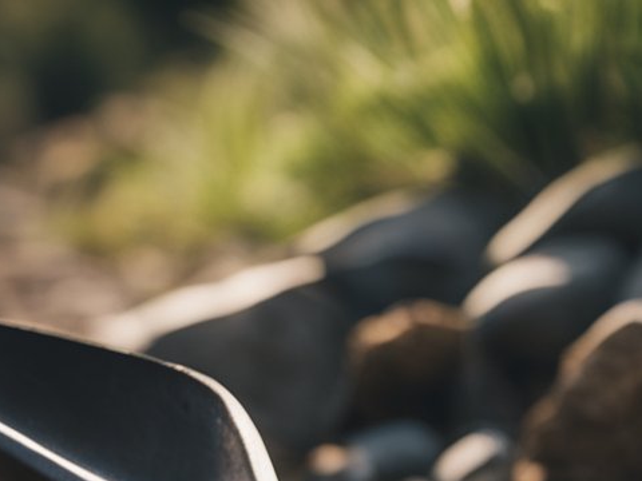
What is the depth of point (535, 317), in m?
1.18
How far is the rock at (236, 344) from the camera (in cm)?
129.1
